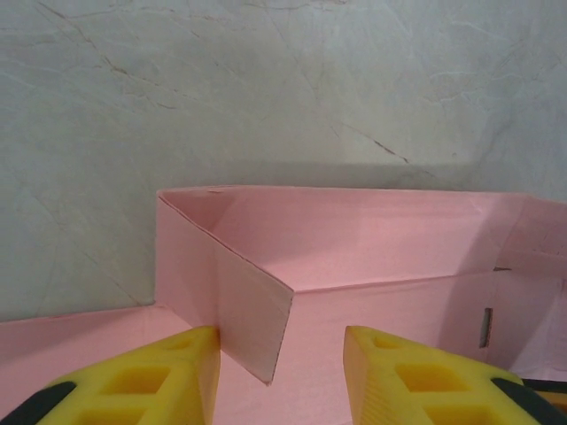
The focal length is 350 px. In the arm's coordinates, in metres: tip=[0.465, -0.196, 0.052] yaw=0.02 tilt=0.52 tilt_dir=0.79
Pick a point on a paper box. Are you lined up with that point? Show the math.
Paper box: at (457, 272)
Where the gripper would land: (249, 309)
Gap right in the image ~ 0.093 m
Gap up in the image ~ 0.003 m
Image right, in the arm's axes = (cos(yaw), sin(yaw)) = (cos(0.02), sin(0.02)) = (1.000, 0.020)
Image up, in the arm's axes = (-sin(yaw), cos(yaw)) = (-0.020, 1.000)
Move = gap right * image right + gap up * image up = 0.093 * (1.000, 0.020) + 0.003 * (-0.020, 1.000) = (0.093, 0.005) m
New position = tip + move = (0.465, -0.196) + (0.093, 0.005) = (0.558, -0.191) m
Length of the move = sqrt(0.093**2 + 0.005**2) = 0.093 m
Lined up (within 0.02 m)? 0.093 >= 0.02, so no
